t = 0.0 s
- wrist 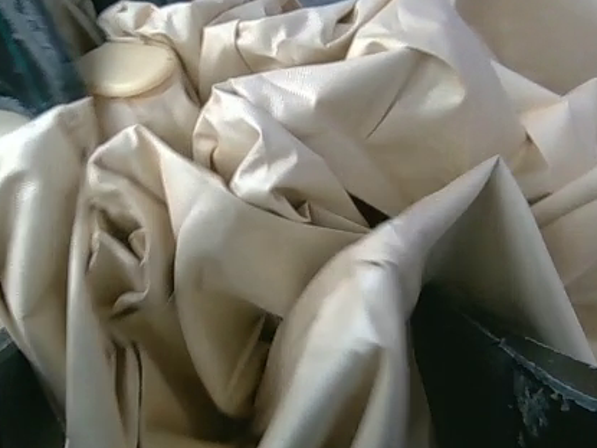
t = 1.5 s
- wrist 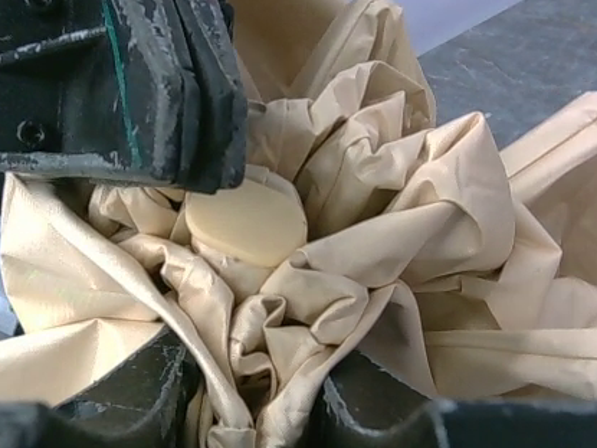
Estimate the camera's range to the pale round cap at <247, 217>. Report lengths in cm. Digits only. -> 10.2
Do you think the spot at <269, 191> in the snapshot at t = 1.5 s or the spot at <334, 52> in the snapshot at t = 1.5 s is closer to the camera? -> spot at <269, 191> in the snapshot at t = 1.5 s
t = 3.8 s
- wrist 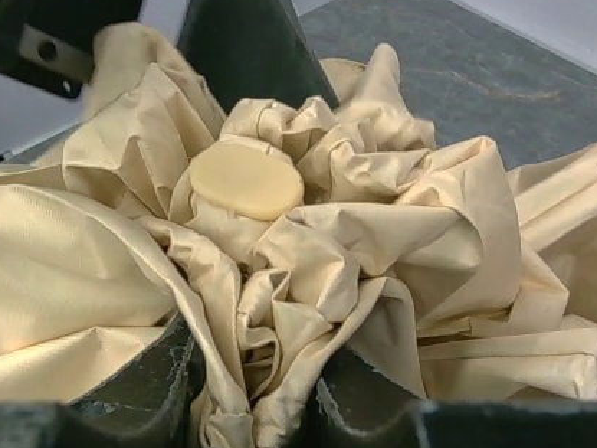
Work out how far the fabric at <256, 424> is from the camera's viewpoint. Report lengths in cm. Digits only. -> 8.5
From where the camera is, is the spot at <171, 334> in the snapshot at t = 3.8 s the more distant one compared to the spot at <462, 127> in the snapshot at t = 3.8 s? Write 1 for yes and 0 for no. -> 0
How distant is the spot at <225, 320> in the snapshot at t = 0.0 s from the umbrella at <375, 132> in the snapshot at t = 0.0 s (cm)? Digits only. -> 4.6
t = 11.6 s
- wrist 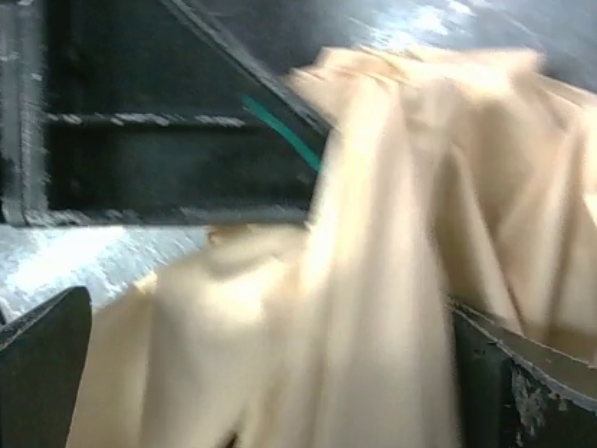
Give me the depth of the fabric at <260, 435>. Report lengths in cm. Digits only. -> 12.2
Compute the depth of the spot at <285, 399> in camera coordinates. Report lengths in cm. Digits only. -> 11.8
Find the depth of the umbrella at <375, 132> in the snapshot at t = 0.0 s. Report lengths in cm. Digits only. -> 11.0
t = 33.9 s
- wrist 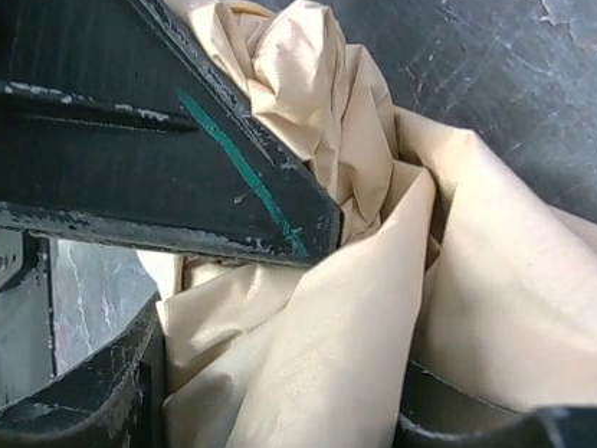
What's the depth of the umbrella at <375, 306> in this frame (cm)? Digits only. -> 9.5
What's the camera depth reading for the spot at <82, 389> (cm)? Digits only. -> 8.2
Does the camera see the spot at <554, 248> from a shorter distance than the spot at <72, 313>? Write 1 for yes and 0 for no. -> 1
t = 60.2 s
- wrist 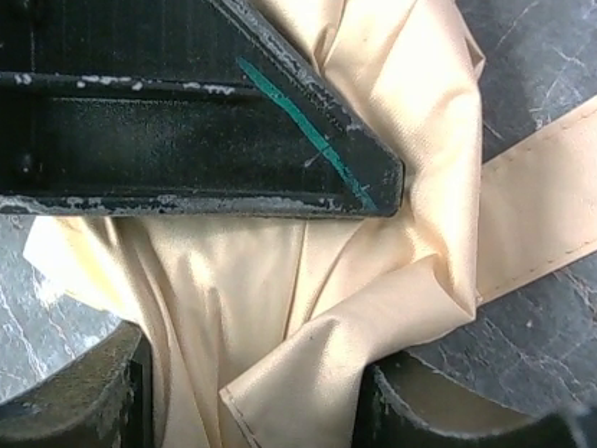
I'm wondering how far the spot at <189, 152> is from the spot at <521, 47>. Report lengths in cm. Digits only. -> 8.8
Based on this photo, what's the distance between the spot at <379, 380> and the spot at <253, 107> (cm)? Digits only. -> 5.5
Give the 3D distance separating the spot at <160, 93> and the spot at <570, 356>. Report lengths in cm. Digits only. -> 10.9
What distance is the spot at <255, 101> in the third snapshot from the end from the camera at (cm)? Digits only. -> 13.5
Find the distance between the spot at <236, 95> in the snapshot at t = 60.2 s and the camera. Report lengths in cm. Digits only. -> 10.6
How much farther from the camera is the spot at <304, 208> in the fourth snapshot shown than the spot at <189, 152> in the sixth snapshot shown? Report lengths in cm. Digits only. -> 2.8
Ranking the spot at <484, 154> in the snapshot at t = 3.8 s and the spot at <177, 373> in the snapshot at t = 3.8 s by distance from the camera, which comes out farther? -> spot at <484, 154> in the snapshot at t = 3.8 s
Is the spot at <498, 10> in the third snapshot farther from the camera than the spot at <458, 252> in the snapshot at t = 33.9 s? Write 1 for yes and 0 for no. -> 1
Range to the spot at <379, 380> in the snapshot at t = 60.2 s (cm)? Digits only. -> 9.0
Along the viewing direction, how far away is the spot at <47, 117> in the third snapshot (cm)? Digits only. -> 74.8
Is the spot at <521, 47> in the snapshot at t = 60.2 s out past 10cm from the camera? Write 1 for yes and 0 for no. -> 1
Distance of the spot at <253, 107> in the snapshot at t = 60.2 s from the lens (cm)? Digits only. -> 10.8
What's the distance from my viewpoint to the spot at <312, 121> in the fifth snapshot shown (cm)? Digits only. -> 11.2
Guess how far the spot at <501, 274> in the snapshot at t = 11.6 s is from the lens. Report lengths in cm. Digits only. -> 12.9
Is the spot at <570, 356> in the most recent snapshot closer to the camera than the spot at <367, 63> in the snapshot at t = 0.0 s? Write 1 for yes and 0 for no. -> 0
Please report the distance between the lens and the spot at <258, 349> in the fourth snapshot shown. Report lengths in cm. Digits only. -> 12.6
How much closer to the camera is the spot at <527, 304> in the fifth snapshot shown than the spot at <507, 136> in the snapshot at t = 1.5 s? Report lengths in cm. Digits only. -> 46.0
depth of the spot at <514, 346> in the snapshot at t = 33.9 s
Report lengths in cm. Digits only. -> 10.1
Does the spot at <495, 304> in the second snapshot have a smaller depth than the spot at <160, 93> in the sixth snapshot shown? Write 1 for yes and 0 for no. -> 0
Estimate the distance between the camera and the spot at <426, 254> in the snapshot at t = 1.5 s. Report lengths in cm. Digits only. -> 11.1
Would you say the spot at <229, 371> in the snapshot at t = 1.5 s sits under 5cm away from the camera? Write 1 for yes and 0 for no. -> 0
